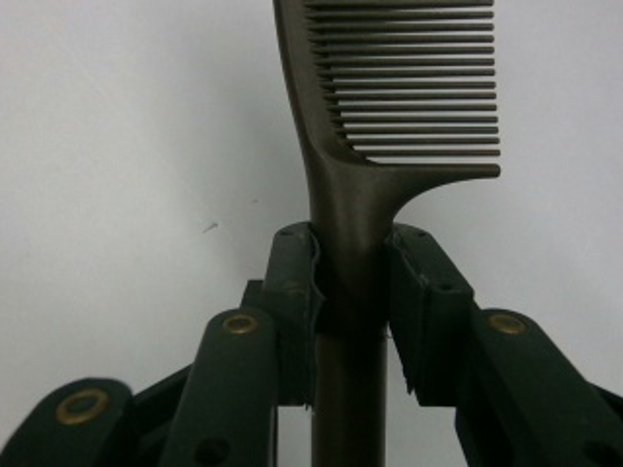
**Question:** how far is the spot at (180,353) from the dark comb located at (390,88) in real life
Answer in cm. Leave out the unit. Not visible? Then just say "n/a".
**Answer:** 11

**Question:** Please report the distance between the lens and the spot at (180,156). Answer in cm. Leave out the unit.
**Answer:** 16

